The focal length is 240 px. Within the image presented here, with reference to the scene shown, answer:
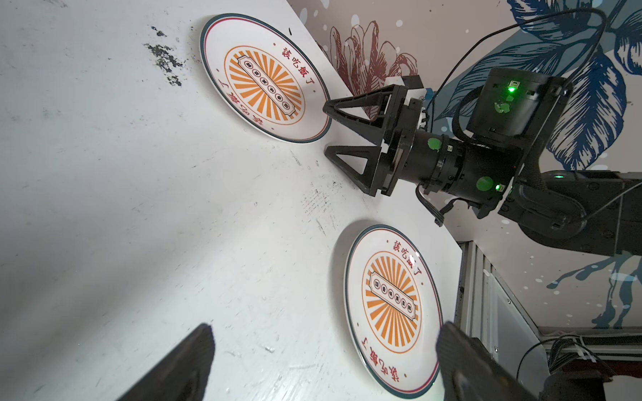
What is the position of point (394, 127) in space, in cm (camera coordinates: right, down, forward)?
(7.5, -6.9, 24.3)

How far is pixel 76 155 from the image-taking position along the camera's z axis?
174mm

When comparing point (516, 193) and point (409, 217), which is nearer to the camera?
point (516, 193)

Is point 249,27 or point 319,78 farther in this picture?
point 319,78

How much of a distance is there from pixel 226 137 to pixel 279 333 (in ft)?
0.61

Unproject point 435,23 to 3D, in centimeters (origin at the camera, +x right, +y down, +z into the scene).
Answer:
(18.6, -26.7, 38.2)

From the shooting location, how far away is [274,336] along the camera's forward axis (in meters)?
0.21

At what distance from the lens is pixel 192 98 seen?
246 millimetres

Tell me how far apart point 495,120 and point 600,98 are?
10.06 inches

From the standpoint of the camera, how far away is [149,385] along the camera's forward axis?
6.7 cm

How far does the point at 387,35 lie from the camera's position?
427 millimetres

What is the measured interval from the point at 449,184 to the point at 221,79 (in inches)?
10.68

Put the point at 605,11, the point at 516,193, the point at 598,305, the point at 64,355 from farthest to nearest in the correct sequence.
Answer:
the point at 598,305 > the point at 605,11 > the point at 516,193 > the point at 64,355

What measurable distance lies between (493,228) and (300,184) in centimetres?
44.9

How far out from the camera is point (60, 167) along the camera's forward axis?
0.547 feet

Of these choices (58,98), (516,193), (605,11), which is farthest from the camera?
(605,11)

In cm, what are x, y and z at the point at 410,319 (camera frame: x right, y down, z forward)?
(11.6, 14.3, 31.4)

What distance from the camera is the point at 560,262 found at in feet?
1.54

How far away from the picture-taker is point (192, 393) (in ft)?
0.27

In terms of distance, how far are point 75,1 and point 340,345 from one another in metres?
0.38

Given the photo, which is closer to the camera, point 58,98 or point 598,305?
point 58,98

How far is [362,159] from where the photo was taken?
37.1cm

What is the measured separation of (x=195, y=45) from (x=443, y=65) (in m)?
0.38
